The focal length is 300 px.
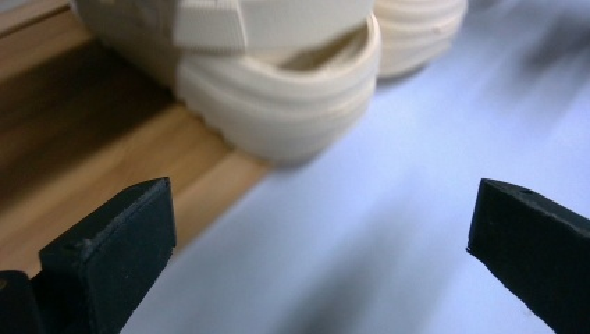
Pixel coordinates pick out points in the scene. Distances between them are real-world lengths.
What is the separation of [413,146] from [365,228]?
62 millimetres

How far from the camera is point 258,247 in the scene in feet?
0.481

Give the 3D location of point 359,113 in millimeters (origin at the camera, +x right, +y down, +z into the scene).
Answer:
(38, -32, 180)

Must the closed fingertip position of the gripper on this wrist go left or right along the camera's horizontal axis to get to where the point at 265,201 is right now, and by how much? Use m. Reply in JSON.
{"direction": "left", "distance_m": 0.025}

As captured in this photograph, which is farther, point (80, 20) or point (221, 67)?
point (80, 20)

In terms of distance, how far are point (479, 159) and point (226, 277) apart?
15.6 cm

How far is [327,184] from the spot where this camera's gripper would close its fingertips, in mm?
52

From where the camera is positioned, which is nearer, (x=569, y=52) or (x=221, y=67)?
(x=221, y=67)

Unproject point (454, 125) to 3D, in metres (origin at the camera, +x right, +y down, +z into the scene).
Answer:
(0.101, -0.026, 0.190)

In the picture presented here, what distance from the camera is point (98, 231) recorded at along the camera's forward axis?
60mm

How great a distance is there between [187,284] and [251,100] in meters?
0.091

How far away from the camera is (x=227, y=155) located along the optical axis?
165mm

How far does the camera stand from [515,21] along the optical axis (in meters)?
0.249

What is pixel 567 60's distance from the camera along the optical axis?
22.6 centimetres

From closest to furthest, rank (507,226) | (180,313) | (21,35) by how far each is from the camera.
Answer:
(507,226)
(180,313)
(21,35)

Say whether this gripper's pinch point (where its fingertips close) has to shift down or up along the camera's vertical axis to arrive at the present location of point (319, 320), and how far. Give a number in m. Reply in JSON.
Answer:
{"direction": "down", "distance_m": 0.060}

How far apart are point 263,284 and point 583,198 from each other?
181mm

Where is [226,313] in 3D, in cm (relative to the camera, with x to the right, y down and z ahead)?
(-3.0, 6.4, 13.2)

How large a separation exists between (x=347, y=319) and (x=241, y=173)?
8.6 centimetres

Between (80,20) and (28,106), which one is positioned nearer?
(28,106)

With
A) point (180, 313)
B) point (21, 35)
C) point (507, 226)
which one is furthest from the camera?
point (21, 35)

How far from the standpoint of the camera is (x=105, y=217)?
65 mm

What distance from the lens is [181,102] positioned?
18.2 centimetres

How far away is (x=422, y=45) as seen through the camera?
8.02 inches

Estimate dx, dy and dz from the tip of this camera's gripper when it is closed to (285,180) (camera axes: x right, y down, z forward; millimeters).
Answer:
(-15, 0, 51)

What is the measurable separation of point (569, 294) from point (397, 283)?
85mm

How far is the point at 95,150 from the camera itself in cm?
16.3
